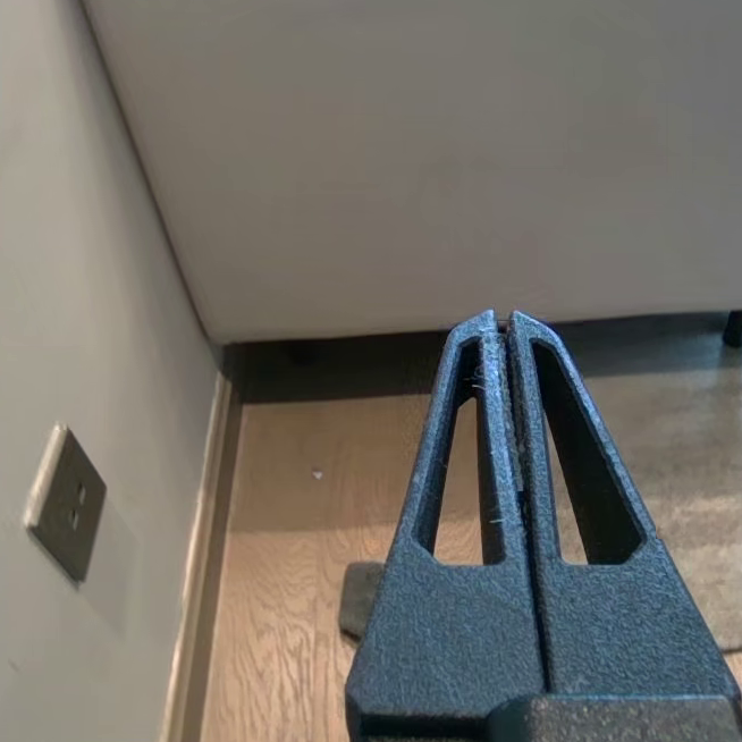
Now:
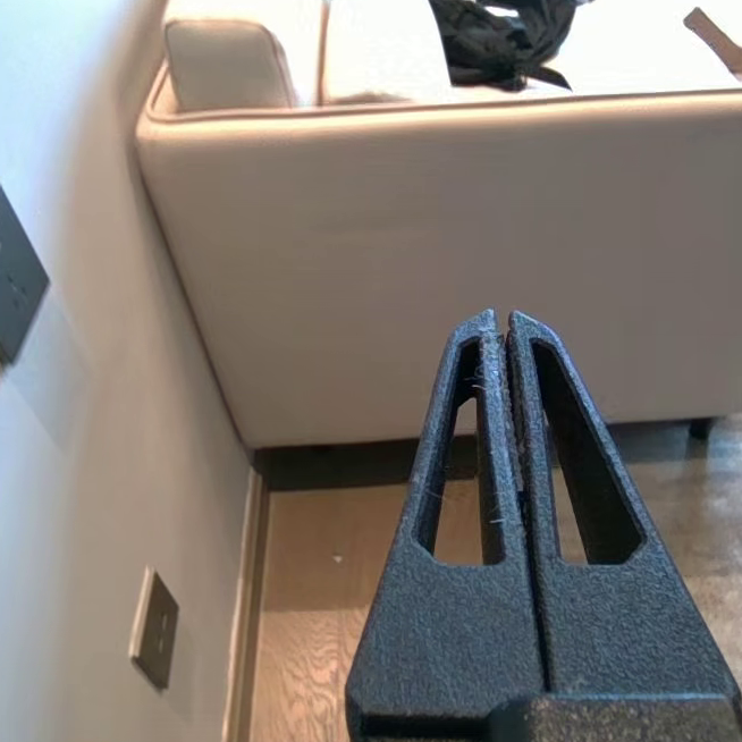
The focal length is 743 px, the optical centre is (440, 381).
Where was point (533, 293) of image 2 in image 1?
[549, 125]
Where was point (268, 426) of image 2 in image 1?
[237, 316]
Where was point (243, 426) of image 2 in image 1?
[207, 315]
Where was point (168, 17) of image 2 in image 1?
out of view
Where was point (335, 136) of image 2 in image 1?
out of view
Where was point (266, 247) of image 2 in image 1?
[219, 48]
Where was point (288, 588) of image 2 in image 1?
[260, 507]
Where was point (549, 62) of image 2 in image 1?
out of view
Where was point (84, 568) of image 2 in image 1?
out of view
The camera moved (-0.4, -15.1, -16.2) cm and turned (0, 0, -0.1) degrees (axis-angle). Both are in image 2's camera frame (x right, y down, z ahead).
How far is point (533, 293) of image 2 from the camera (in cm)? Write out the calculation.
Match in image 1: (549, 125)
Lens distortion: small
With the camera's turn undone = (549, 125) rotated by (0, 0, 0.1) degrees = (549, 125)
Parallax in y = 125 - 293 = -168 px
Pixels from centre = 125 - 381 = -256 px
Depth = (focal length * move down - pixels from centre * move ahead) / parallax = (743 * (-15.1) - (-256) * (-16.2)) / (-168) = (-11219.3 - 4147.2) / (-168) = -15366.5 / (-168) = 91.5 cm
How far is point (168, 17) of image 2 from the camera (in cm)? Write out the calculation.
Match in image 1: out of view, so can't triangulate
Depth: about 67.5 cm
